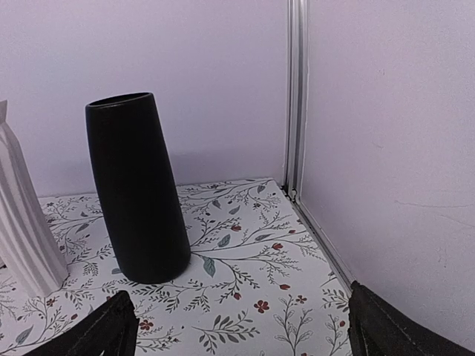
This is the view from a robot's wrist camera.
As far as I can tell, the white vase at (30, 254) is 215 millimetres from the camera.
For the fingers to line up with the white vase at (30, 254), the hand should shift 241 millimetres to the left.
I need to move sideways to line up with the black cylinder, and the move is 97 millimetres to the left.
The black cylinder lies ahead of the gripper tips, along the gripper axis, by 139 millimetres.
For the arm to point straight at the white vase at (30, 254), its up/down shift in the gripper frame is 85 millimetres down.
